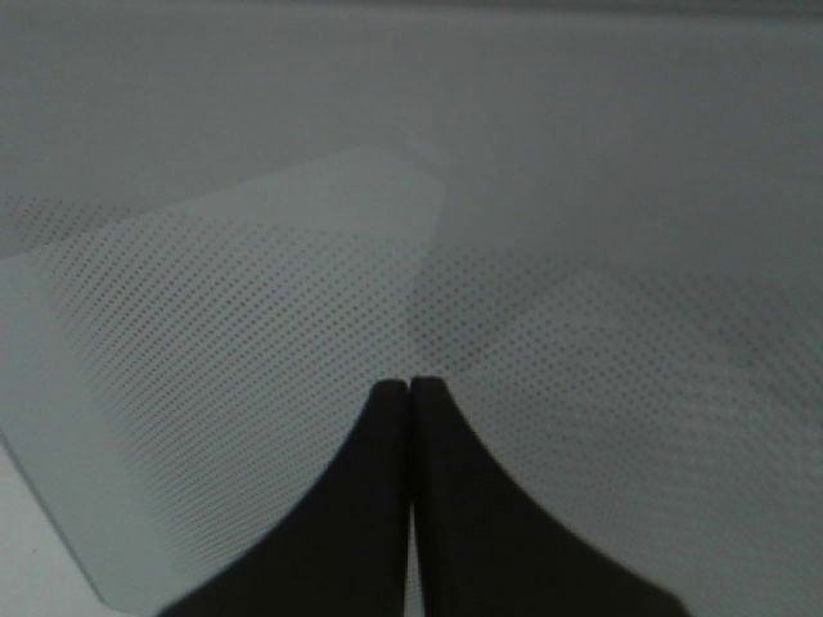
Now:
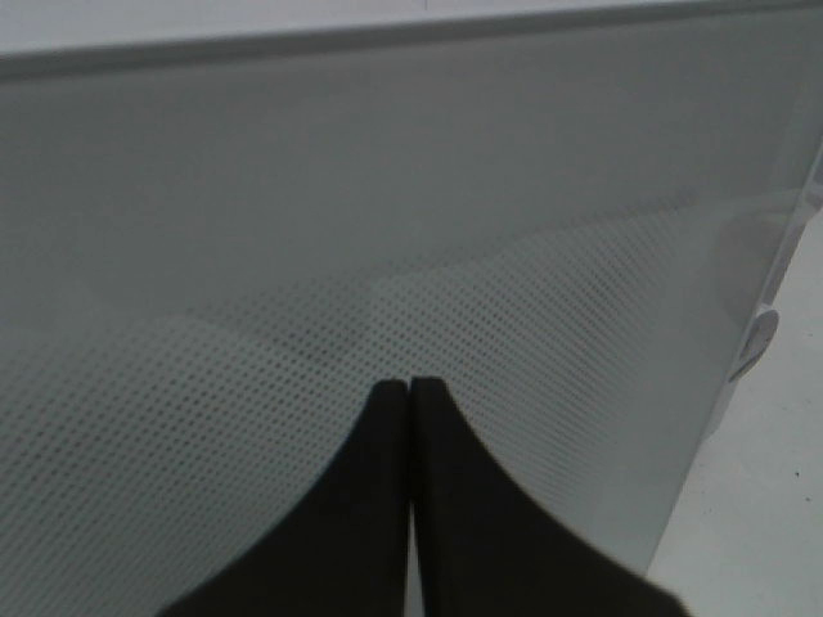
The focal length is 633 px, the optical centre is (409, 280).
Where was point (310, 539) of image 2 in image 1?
on the gripper
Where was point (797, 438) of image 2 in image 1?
out of view
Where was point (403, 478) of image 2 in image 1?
on the gripper
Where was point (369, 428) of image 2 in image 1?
on the gripper
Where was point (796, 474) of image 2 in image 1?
out of view
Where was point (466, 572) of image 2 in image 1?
on the gripper
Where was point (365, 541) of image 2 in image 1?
on the gripper
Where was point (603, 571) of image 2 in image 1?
on the gripper
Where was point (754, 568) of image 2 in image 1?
out of view
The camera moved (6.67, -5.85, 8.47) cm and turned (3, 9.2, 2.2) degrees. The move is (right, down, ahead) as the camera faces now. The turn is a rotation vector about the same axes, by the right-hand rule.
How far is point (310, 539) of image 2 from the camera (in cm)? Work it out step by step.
Match in image 1: it moves with the camera, so can't triangulate
Estimated depth ≈ 7.0 cm
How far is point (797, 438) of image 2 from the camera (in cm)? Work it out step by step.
Match in image 1: out of view, so can't triangulate
Estimated depth ≈ 36.1 cm
